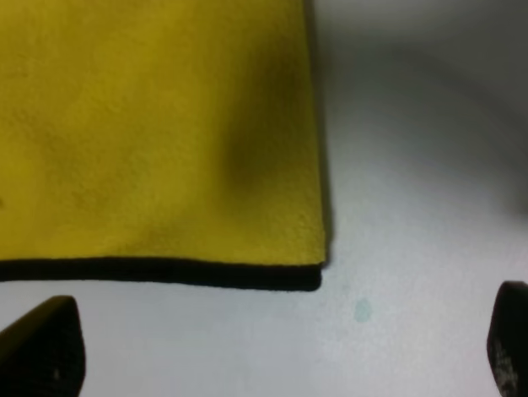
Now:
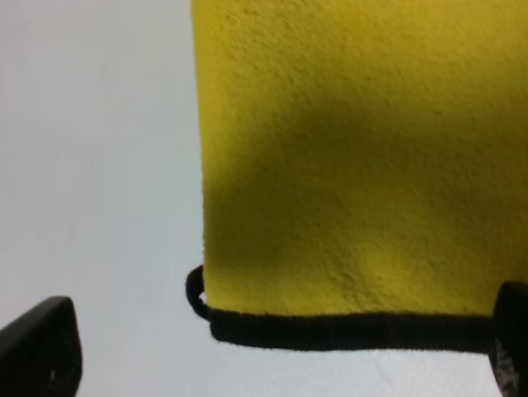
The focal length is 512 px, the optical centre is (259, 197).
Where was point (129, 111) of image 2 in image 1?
out of view
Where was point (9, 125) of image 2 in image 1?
out of view
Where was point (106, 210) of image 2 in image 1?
out of view
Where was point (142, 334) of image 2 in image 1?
out of view
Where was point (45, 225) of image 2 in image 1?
out of view
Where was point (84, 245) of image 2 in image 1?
out of view
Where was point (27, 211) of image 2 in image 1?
out of view
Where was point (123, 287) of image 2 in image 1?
out of view
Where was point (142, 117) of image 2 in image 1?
out of view
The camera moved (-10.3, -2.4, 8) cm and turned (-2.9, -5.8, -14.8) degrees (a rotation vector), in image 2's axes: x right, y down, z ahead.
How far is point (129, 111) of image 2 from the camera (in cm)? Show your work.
Same point in image 1: out of view, so can't triangulate
Depth ≈ 19.9 cm
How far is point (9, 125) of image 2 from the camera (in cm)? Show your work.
Same point in image 1: out of view, so can't triangulate
Depth ≈ 23.2 cm
